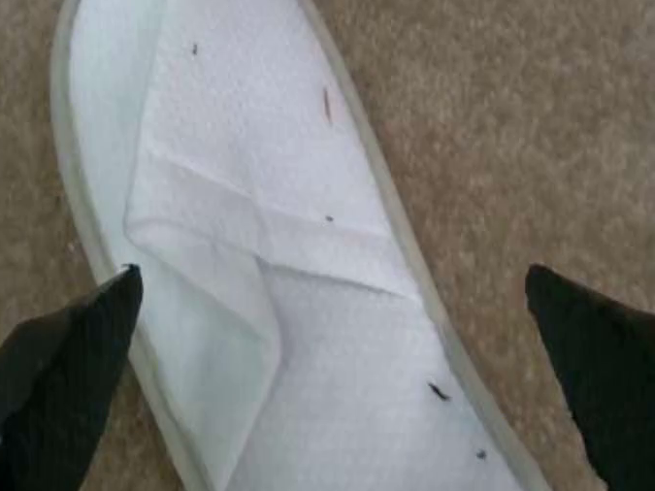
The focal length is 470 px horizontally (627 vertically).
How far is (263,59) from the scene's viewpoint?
0.599 feet

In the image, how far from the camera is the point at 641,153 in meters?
0.208

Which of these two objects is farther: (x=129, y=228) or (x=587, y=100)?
(x=587, y=100)

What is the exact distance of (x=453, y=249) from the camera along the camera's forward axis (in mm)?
185

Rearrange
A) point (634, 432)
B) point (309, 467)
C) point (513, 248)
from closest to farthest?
point (634, 432) → point (309, 467) → point (513, 248)

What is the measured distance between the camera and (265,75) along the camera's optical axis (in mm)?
180

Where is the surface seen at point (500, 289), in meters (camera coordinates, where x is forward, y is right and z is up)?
(0.181, 0.064, -0.013)

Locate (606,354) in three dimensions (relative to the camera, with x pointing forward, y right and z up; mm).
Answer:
(98, 56, -17)

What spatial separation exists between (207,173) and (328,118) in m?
0.049

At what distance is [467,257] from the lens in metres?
0.184

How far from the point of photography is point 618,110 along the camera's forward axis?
215mm

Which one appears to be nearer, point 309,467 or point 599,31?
point 309,467

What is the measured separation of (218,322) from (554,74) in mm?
170

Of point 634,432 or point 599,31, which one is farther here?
point 599,31

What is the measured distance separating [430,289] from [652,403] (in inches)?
3.31

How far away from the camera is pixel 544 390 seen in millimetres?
168

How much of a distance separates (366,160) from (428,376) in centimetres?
6.4

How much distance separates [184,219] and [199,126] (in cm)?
2.7

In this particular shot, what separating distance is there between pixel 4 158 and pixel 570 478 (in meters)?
0.232

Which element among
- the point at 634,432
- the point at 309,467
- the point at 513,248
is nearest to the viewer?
the point at 634,432

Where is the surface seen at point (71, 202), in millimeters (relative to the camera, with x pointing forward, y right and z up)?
(177, -99, 13)

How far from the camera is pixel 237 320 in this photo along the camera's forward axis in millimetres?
149

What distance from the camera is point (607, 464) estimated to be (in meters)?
0.096
